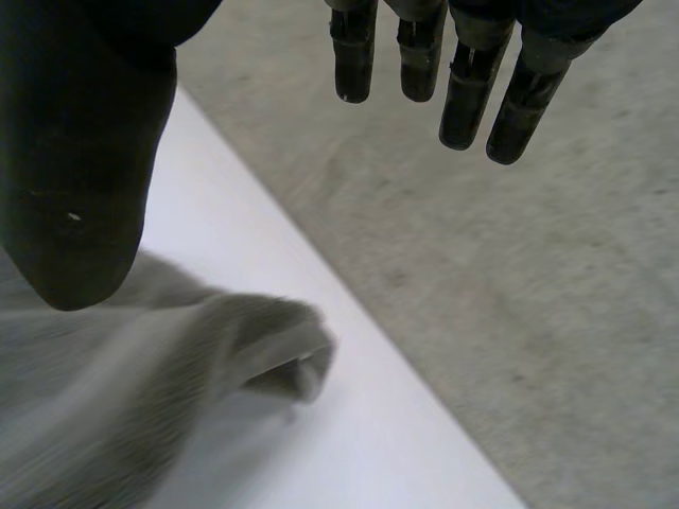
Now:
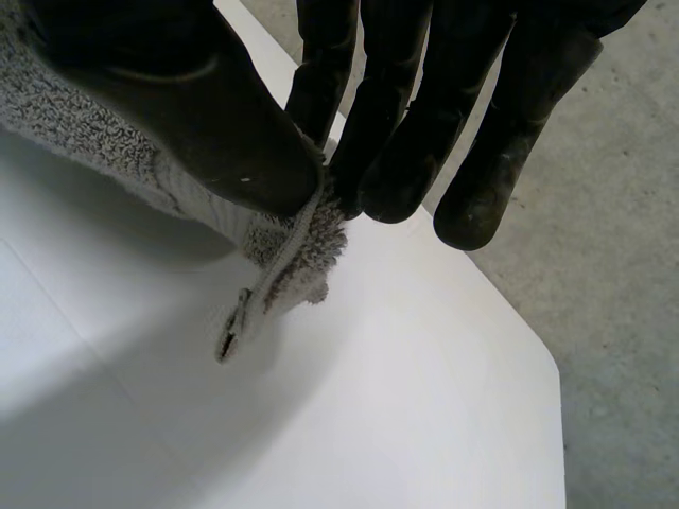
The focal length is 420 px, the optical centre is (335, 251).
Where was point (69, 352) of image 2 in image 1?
out of view
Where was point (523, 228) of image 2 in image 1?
[533, 413]
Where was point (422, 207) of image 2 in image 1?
[418, 379]
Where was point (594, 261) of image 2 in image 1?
[622, 463]
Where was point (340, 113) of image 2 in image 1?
[330, 271]
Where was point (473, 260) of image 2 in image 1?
[477, 444]
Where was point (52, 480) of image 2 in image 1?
out of view
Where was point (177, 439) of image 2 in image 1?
out of view
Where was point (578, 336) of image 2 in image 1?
out of view
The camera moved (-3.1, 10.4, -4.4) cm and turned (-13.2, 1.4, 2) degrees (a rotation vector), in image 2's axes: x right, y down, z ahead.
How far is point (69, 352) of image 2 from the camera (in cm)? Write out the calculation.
In image 1: out of view, so can't triangulate
Estimated depth ≈ 20.1 cm
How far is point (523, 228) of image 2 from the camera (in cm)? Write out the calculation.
In image 1: (533, 413)
Lens distortion: small
Corrected for the turn = (533, 413) rotated by (13.2, -1.4, -2) degrees = (513, 302)
Disparity in y = 302 - 228 = 74 px
Pixels from centre = 302 - 251 = 51 px
Depth = (focal length × move down - pixels from centre × move ahead) / disparity = (420 × 10.4 - 51 × (-4.4)) / 74 = (4368 - (-224.4)) / 74 = 4592.4 / 74 = 62.1 cm
